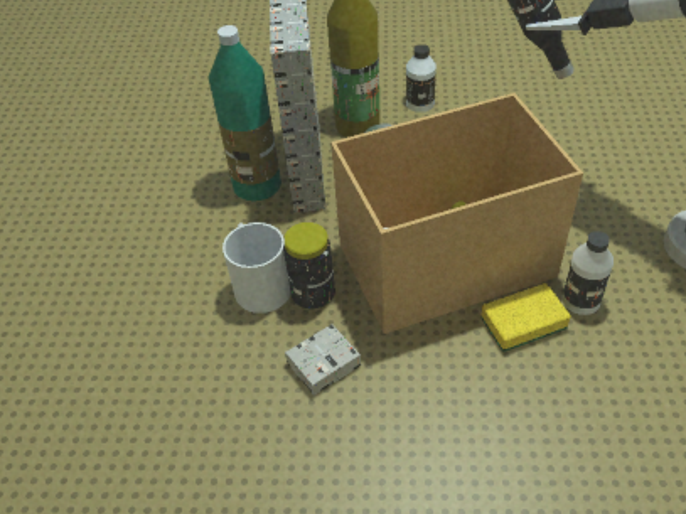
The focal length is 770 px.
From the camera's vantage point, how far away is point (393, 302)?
1110 mm

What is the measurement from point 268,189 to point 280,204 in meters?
0.034

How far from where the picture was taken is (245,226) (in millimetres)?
1179

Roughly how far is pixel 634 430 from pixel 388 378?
0.346m

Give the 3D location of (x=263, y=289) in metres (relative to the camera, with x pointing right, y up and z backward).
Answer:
(-0.119, -0.049, -1.158)

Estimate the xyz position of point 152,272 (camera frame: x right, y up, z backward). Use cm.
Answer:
(-31.3, -2.6, -127.0)

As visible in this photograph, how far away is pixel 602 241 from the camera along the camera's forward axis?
1.074 metres

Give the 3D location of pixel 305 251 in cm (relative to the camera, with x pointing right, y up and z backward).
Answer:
(-5.3, 0.7, -110.2)

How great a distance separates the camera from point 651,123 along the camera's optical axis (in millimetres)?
1454

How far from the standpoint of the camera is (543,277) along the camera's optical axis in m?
1.200

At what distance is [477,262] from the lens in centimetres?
111.2

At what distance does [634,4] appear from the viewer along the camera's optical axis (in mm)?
1004

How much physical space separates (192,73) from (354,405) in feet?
2.916

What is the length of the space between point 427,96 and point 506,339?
1.916 feet

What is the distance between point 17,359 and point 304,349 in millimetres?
437

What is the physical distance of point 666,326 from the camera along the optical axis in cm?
113.7

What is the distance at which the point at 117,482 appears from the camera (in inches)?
40.16
